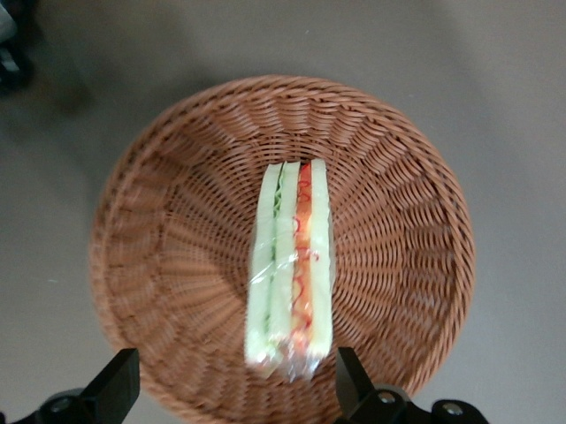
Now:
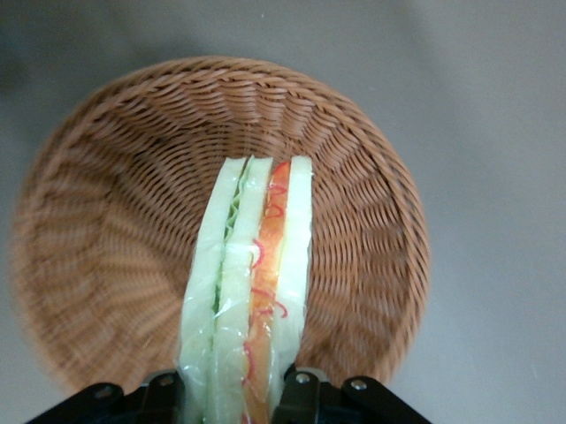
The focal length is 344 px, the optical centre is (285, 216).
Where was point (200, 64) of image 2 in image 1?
[260, 84]
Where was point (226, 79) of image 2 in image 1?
[284, 96]
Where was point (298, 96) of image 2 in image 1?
[350, 109]
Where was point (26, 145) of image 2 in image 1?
[93, 161]
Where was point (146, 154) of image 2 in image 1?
[203, 165]
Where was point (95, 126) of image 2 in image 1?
[164, 144]
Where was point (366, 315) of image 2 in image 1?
[412, 307]
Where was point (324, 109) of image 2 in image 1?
[374, 120]
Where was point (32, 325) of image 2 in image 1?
[113, 325]
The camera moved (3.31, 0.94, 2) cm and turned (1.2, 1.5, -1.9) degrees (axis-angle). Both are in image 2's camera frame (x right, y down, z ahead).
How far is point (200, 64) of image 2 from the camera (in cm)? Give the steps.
Match in image 1: (260, 84)
Lens distortion: small
Corrected for the turn = (260, 84) rotated by (-1.2, -1.5, 1.9) degrees = (255, 91)
Parallax in x = 255 − 200 = 55 px
Pixels from centre = 255 − 285 = -30 px
Depth = (focal length × move right − pixels from centre × move ahead) / parallax = (344 × 3.31 − (-30) × 2) / 55 = (1138.64 − (-60)) / 55 = 1198.64 / 55 = 21.8 cm
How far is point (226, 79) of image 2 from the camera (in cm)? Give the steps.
Match in image 1: (284, 96)
Lens distortion: small
Corrected for the turn = (284, 96) rotated by (-1.2, -1.5, 1.9) degrees = (279, 104)
Parallax in x = 279 − 226 = 53 px
Pixels from centre = 279 − 285 = -6 px
Depth = (focal length × move right − pixels from centre × move ahead) / parallax = (344 × 3.31 − (-6) × 2) / 53 = (1138.64 − (-12)) / 53 = 1150.64 / 53 = 21.7 cm
